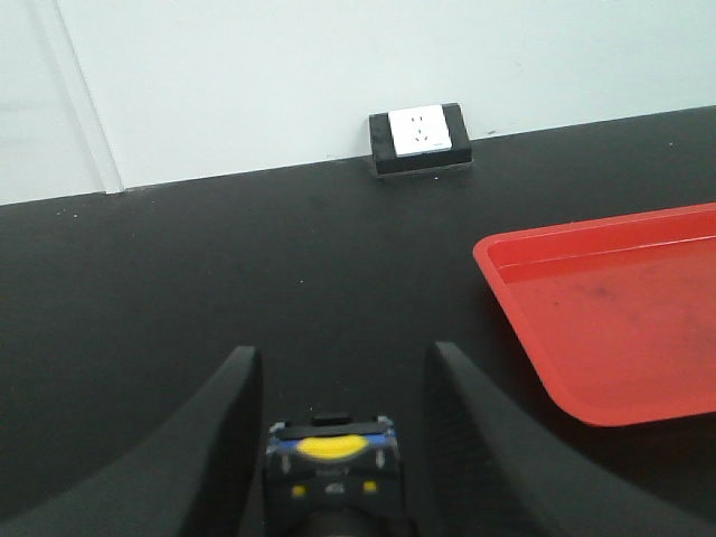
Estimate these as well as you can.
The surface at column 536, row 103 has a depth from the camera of 35.7 inches.
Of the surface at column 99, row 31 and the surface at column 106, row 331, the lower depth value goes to the surface at column 106, row 331.
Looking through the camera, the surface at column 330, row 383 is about 19.0 inches away.
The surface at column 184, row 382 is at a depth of 20.0 inches.
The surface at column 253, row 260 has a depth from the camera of 26.8 inches.
